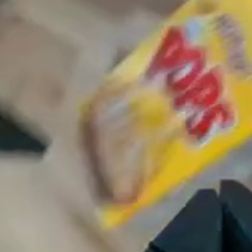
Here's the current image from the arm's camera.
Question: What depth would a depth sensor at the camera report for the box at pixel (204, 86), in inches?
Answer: 7.8 inches

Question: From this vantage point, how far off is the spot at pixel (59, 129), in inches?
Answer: 14.3 inches

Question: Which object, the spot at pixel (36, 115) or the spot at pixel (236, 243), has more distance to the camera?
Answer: the spot at pixel (36, 115)

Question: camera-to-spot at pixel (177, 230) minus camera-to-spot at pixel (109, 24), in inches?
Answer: -10.3 inches

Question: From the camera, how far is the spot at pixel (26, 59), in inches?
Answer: 16.6 inches

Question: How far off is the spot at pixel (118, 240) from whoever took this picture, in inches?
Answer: 11.7 inches

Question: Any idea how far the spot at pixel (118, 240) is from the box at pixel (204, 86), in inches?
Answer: 5.3 inches

